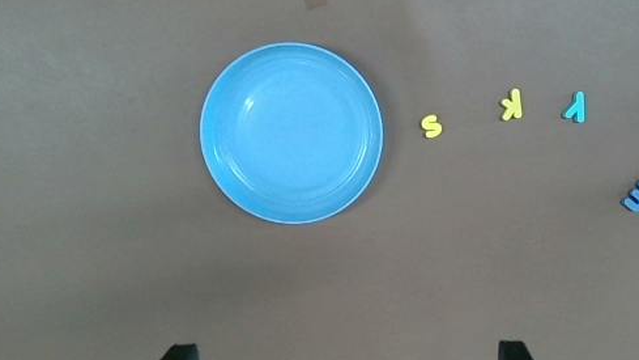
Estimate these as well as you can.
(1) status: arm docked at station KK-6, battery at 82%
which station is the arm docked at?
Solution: the arm is docked at station KK-6.
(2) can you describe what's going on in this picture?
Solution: a round blue plate sits empty on a plain brownish-grey surface. to its right are a few small colourful letter-shaped pieces, some yellow and some blue or teal, with one cut off at the edge of the view. two dark tips, probably the gripper's, poke in at the bottom.
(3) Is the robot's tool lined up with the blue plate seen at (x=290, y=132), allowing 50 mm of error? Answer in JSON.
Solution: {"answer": false}
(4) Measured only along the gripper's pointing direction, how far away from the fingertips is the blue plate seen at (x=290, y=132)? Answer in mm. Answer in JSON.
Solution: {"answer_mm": 412}
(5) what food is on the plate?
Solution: none, the plate is empty
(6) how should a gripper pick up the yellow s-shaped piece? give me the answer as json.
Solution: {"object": "yellow s-shaped piece", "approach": "straight down from above", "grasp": "close gently on its opposite sides", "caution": "it's small and flat, so go low without pressing hard into the surface"}
